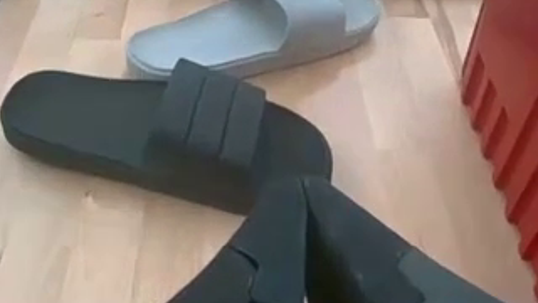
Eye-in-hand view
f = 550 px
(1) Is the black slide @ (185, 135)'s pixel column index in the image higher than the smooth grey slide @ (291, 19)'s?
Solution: no
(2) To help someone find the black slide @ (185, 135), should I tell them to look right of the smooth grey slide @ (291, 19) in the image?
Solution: no
